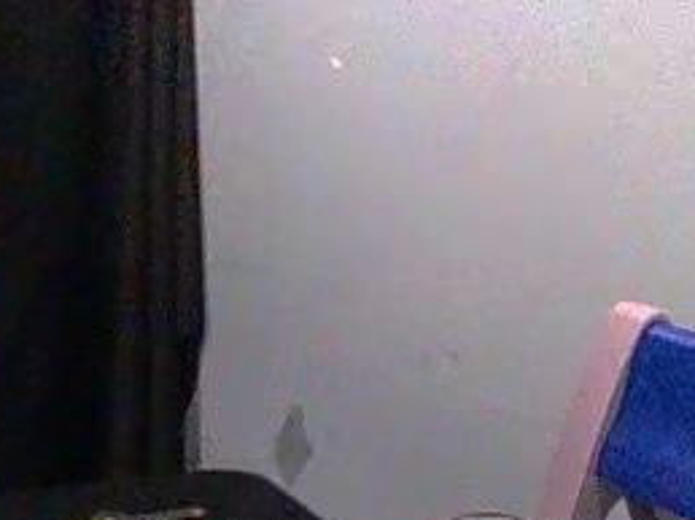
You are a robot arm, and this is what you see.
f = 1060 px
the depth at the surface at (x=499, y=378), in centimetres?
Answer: In camera coordinates, the surface at (x=499, y=378) has a depth of 68.0 centimetres.
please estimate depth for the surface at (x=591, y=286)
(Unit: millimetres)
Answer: The z-distance from the camera to the surface at (x=591, y=286) is 606 millimetres.
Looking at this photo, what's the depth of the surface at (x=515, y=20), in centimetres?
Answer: From the lens, the surface at (x=515, y=20) is about 66.0 centimetres away.
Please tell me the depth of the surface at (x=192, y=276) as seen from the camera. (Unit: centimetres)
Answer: From the viewpoint of this photo, the surface at (x=192, y=276) is 108.1 centimetres away.
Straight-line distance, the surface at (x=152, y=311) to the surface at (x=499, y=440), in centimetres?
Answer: The surface at (x=152, y=311) and the surface at (x=499, y=440) sit about 49.3 centimetres from each other.
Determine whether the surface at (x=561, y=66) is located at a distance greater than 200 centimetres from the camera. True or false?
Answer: False
